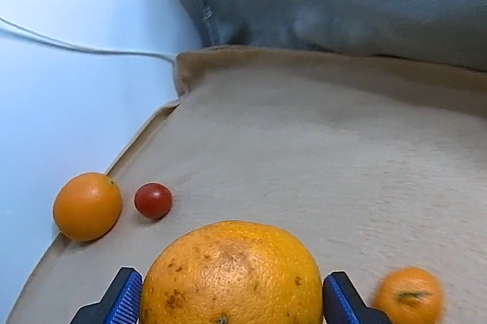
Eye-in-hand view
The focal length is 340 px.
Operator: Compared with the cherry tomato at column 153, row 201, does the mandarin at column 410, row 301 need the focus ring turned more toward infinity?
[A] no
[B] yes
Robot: A
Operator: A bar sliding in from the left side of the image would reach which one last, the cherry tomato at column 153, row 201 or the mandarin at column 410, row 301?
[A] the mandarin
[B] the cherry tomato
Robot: A
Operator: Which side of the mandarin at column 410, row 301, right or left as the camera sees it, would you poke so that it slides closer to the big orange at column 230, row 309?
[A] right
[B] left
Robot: A
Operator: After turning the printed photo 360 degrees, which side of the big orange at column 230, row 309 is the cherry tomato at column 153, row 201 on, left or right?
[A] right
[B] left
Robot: B
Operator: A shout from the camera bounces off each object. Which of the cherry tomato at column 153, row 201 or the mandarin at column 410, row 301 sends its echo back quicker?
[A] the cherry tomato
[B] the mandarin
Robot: B
